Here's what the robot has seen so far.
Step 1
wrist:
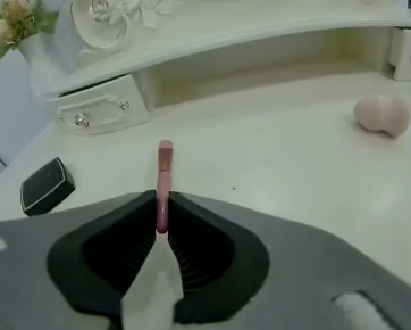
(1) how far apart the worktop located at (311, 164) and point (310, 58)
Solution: Around 0.250m.
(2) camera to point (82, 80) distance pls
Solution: Depth: 0.178m.
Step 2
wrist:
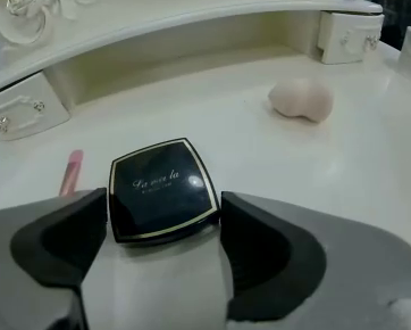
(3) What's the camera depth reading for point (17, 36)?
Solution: Looks like 0.126m.
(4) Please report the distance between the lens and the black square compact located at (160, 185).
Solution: That's 0.109m.
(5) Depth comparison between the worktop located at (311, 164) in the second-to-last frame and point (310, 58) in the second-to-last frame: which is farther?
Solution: The more distant is point (310, 58) in the second-to-last frame.
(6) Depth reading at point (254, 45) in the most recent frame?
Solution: 0.271m from the camera.
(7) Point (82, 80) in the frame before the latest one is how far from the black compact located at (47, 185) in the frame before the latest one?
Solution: 0.151m
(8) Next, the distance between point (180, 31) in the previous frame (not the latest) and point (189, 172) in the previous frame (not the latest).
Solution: Close to 0.246m.
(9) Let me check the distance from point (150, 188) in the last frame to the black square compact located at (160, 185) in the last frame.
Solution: Straight line: 0.007m.
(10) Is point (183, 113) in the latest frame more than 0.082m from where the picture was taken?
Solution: Yes
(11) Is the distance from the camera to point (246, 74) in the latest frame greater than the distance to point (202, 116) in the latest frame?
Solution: Yes
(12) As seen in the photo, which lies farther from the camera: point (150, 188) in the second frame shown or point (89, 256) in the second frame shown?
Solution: It would be point (150, 188) in the second frame shown.
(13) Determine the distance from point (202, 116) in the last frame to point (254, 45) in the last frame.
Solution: Somewhere around 0.215m.
